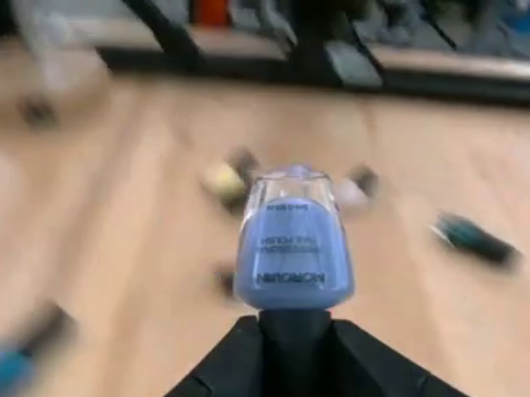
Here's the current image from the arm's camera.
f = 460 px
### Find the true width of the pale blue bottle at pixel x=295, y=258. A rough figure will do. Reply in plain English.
Best guess: 2 centimetres.

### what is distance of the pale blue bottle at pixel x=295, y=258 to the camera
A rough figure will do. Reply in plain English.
Approximately 9 centimetres.

